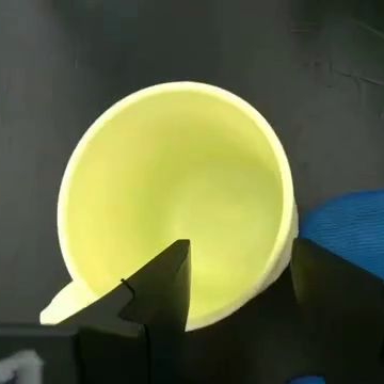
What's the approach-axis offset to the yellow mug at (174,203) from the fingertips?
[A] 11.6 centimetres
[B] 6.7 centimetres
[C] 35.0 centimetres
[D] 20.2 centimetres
B
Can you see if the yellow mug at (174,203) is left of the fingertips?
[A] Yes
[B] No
A
